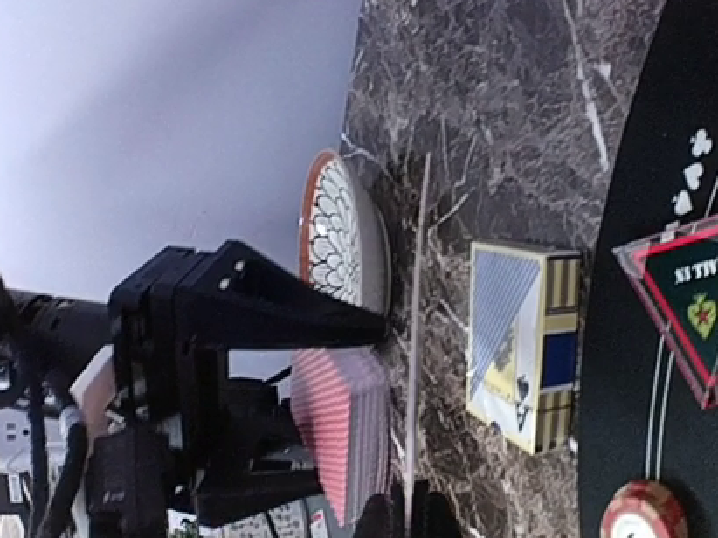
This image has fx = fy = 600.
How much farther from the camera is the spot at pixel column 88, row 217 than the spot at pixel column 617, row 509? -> 40.6 centimeters.
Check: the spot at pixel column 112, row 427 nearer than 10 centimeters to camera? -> No.
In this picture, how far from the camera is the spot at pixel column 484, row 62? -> 31.1 centimeters.
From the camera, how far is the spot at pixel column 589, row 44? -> 22.5 centimeters.
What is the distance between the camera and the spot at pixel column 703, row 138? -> 17.1 centimeters.
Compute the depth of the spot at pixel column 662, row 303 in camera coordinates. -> 18.8 centimeters.
